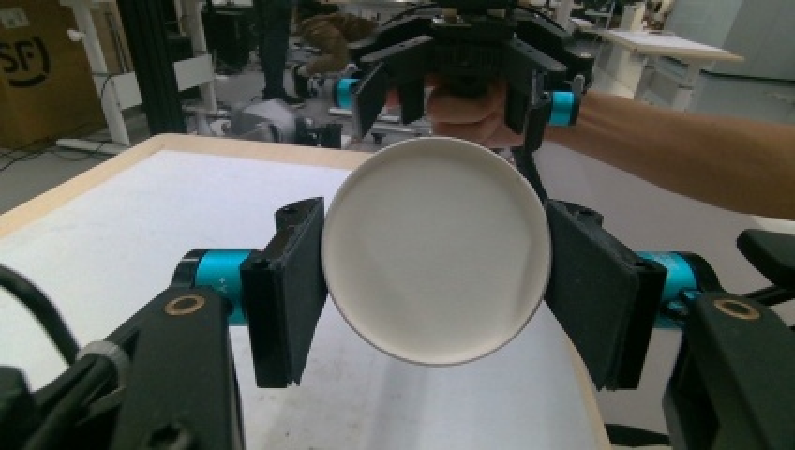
1. how wide is the white paper cup, more than 100 millimetres? (Y/N)
N
2. Depth reading at the white paper cup (millimeters)? No need to be exact. Number only.
87
